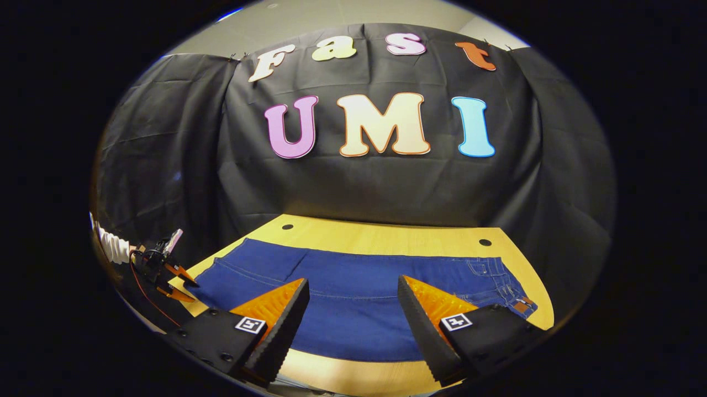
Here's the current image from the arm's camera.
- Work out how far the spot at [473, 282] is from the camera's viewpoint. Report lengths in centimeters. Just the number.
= 33.4
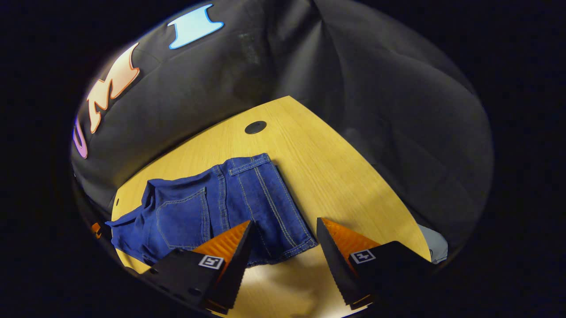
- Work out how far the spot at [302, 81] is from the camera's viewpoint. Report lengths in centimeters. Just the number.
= 40.8
